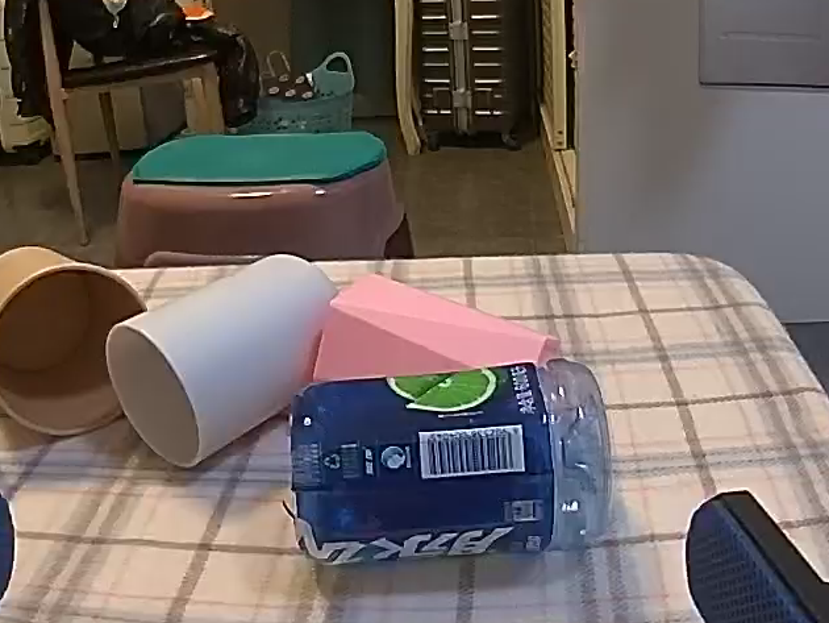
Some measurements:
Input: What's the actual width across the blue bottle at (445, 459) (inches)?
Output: Probably around 2.6 in.
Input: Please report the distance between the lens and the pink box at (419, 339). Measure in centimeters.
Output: Estimated at 34.1 cm.
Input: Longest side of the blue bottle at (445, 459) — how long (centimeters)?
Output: It's about 11.1 cm long.
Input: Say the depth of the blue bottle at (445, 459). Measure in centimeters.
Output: Estimated at 26.3 cm.
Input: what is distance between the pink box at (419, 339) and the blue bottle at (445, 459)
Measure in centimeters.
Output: It comes to 8.5 cm.
